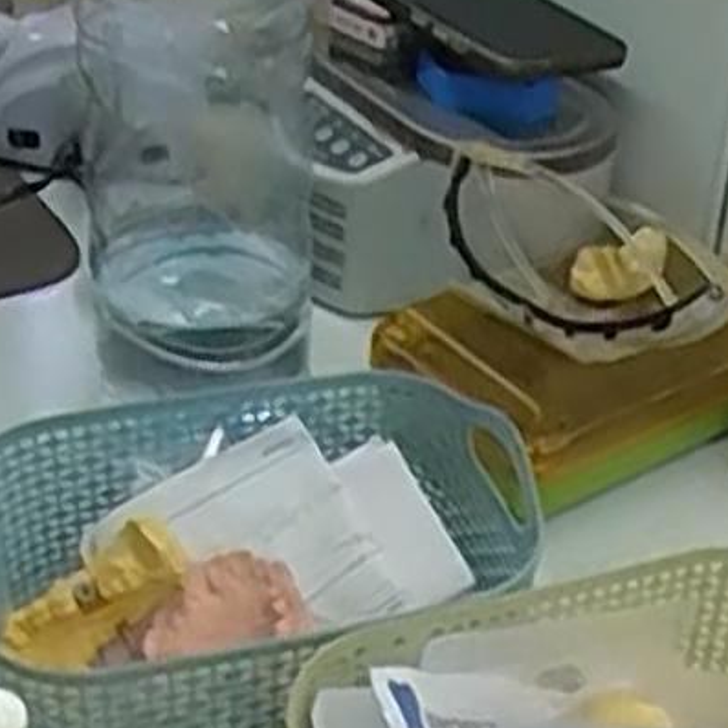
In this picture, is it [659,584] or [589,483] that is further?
[589,483]

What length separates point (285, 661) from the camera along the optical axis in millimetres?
398

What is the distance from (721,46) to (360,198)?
172 millimetres

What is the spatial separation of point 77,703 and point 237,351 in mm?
209

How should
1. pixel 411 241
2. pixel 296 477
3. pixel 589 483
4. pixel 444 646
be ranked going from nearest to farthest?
pixel 444 646, pixel 296 477, pixel 589 483, pixel 411 241

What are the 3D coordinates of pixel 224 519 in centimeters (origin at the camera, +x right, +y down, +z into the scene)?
(-4.5, 5.0, 47.4)

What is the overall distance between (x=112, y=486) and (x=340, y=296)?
213 millimetres

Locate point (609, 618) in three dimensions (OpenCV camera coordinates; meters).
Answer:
(0.072, 0.074, 0.427)

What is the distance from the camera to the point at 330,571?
47.2 cm

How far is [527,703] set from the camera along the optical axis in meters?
0.426

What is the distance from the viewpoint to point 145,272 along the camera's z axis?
23.45 inches

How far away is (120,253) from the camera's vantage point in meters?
0.598

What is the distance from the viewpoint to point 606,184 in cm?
67.2

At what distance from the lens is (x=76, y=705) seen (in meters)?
0.386

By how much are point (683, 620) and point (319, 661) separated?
0.120m

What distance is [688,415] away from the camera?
0.587 m

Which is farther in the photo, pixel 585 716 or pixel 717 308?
pixel 717 308

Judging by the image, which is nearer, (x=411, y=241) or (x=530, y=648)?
(x=530, y=648)

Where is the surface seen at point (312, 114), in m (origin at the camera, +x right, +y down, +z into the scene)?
(-0.025, -0.122, 0.699)

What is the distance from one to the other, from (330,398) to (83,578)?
10.7 centimetres

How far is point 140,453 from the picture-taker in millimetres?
487

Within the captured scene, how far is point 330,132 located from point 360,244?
54mm

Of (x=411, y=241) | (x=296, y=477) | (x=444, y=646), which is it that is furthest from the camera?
(x=411, y=241)
